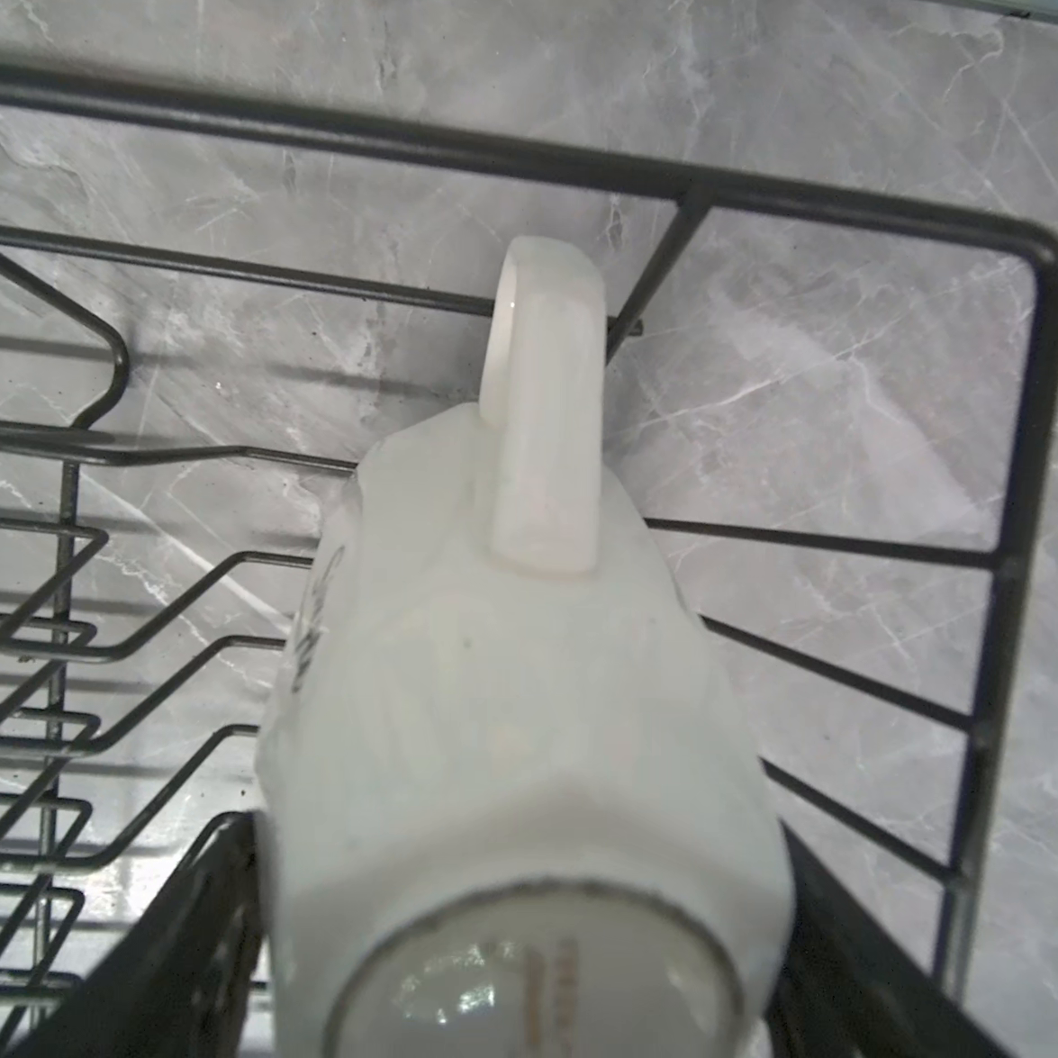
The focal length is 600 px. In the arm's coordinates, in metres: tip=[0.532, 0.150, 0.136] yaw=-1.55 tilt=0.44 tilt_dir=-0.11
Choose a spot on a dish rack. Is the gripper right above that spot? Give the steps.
Dish rack: at (30, 726)
Where the gripper would land: (471, 646)
Gap right in the image ≈ -0.142 m
Gap up in the image ≈ -0.020 m
Image right, in the arm's axes = (cos(yaw), sin(yaw)) = (cos(-1.55), sin(-1.55)) = (0.021, -1.000)
Image up, in the arm's axes = (-sin(yaw), cos(yaw)) = (1.000, 0.021)
Move = gap right · image right + gap up · image up = -0.142 · (0.021, -1.000) + (-0.020) · (1.000, 0.021) = (-0.023, 0.142) m
Target = tip + move = (0.532, 0.150) + (-0.023, 0.142) = (0.509, 0.292) m
Distance to move = √((-0.023)² + 0.142²) = 0.144 m
Lined up (within 0.02 m)? 0.144 ≥ 0.02, so no
